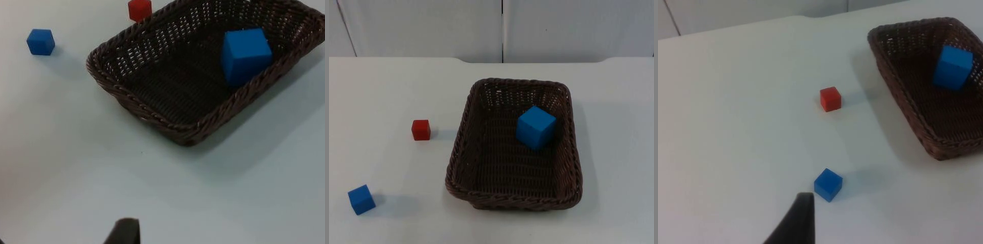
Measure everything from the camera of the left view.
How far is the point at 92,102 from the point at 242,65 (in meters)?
0.206

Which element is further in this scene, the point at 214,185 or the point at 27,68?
the point at 27,68

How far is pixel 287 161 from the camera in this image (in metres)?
0.477

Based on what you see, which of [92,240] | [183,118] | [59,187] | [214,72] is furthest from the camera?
[214,72]

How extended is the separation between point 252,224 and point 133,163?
153 mm

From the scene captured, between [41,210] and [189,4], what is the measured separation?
0.352 m

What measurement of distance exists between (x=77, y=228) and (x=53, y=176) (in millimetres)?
78

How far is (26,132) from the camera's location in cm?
52.4

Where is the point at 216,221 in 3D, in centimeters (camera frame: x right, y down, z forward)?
(5.7, 10.5, 42.7)

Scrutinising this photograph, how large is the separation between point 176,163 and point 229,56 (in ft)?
0.519

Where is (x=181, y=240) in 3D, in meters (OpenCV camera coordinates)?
(0.019, 0.121, 0.413)

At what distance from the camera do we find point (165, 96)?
0.548 m

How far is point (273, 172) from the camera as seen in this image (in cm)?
46.7

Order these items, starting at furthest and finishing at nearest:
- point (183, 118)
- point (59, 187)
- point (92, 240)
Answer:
point (183, 118) → point (59, 187) → point (92, 240)

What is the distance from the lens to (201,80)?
1.861 ft

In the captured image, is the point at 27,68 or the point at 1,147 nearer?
the point at 1,147

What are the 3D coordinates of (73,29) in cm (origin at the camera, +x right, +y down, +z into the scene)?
(-14.6, -15.2, 67.6)

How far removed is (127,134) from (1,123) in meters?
0.170

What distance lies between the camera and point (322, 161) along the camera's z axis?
474 mm

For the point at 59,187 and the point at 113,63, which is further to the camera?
the point at 113,63

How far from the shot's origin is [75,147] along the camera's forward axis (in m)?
0.504

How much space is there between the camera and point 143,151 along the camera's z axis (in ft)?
1.627

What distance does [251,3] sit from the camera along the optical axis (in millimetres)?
620
